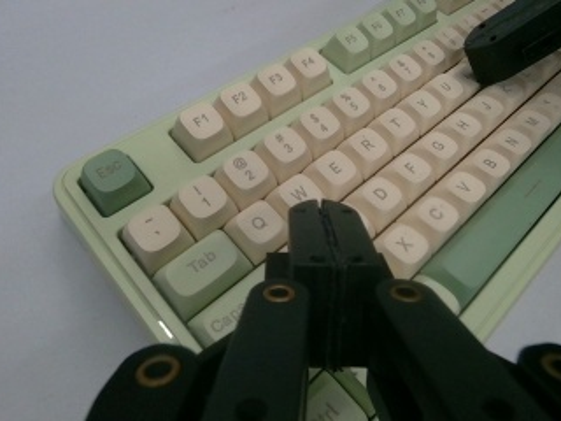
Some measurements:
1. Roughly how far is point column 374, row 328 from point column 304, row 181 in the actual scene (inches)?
3.1
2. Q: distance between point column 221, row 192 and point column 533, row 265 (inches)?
4.6
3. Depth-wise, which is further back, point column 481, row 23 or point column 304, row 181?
point column 481, row 23
